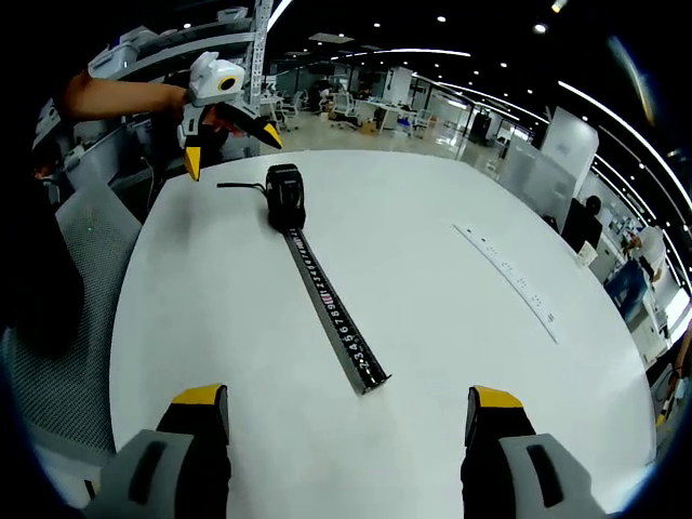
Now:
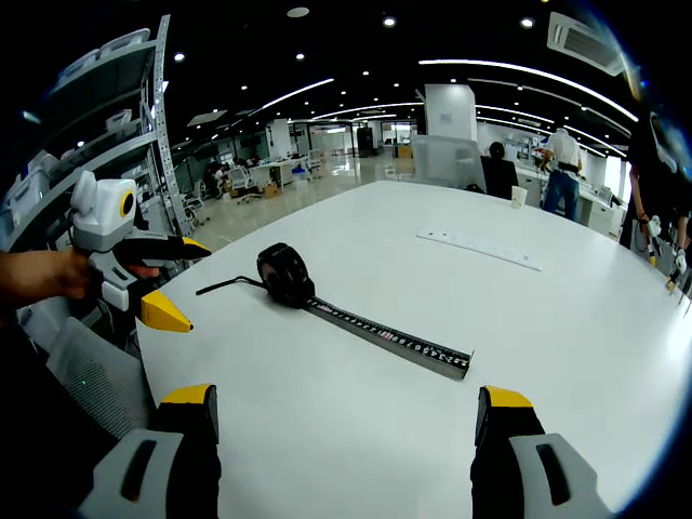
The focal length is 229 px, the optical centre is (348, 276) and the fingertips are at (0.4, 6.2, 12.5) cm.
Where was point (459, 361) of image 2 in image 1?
[370, 373]
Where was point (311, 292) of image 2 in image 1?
[301, 223]
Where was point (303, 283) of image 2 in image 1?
[295, 210]
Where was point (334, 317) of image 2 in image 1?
[299, 255]
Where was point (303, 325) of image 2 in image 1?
[271, 247]
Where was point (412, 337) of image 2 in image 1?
[347, 316]
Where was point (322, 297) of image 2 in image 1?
[306, 233]
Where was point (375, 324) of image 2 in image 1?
[326, 282]
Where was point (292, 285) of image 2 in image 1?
[280, 206]
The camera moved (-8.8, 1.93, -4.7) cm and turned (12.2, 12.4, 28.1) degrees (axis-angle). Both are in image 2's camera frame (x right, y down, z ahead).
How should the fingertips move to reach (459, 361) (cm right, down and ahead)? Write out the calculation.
In image 1: (370, 373)
Lens distortion: too large to triangulate
Estimated depth ≈ 20.9 cm
Right of the camera ≈ 11.6 cm
Down from the camera ≈ 8.9 cm
Offset = (right, down, depth) − fingertips = (11.6, 8.9, 20.9) − (0.4, 6.2, 12.5) = (11.2, 2.7, 8.4) cm
Would closing now pinch that exact spot? no
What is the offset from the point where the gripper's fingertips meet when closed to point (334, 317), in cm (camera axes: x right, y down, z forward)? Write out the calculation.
In image 1: (299, 255)
Lens distortion: small
Corrected for the turn = (299, 255) rotated by (-12.2, -12.4, -28.1) degrees = (252, 343)
Disparity in x = 252 − 334 = -82 px
Pixels from centre = 252 − 348 = -96 px
Depth = (focal length × move right − pixels from centre × move ahead) / disparity = (229 × (-8.8) − (-96) × (-4.7)) / (-82) = (-2015.2 − 451.2) / (-82) = -2466.4 / (-82) = 30.1 cm
Right of the camera = (x − centre x) × depth / focal length = (334 − 348) × 30.1 / 229 = -1.8 cm
Down from the camera = (y − centre y) × depth / focal length = (317 − 276) × 30.1 / 229 = 5.4 cm
Offset = (right, down, depth) − fingertips = (-1.8, 5.4, 30.1) − (0.4, 6.2, 12.5) = (-2.2, -0.8, 17.6) cm
Would closing now pinch that exact spot? no
